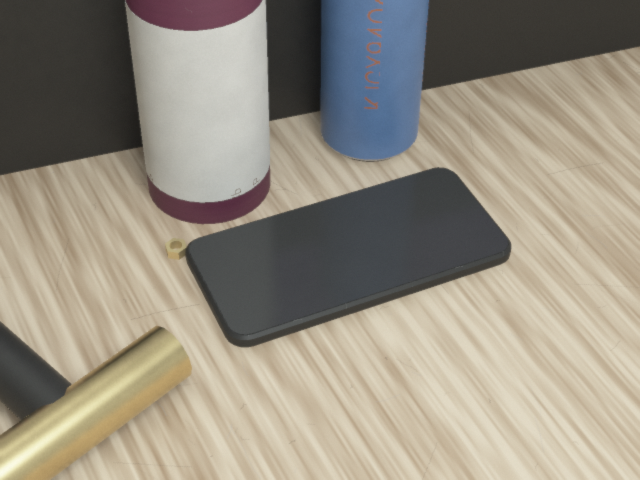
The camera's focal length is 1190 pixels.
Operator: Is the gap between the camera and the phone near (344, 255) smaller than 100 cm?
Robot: yep
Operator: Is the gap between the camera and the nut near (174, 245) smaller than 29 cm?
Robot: nope
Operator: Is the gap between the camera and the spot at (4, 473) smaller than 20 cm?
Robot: nope
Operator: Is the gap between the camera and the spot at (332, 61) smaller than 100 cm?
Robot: yep
